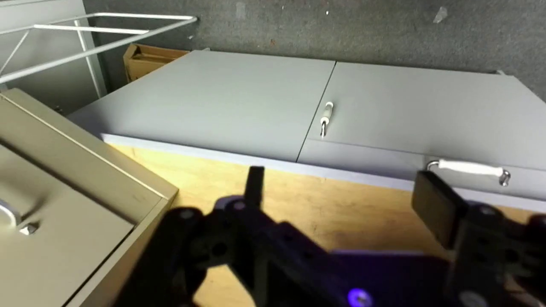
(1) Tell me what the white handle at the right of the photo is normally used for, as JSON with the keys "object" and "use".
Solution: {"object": "white handle", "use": "pulling something open or closed by hand"}
(2) How far from the spot at x=174, y=85 is the flat yellow wooden tabletop near x=320, y=208?
Solution: approximately 546 mm
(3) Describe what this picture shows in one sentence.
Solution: A black gripper is open above a light wooden surface, with grey panels with white handles behind it, a beige cabinet or drawer unit on the left, and a white wire rack at the upper left.
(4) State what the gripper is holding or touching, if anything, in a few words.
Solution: Nothing, it's empty.
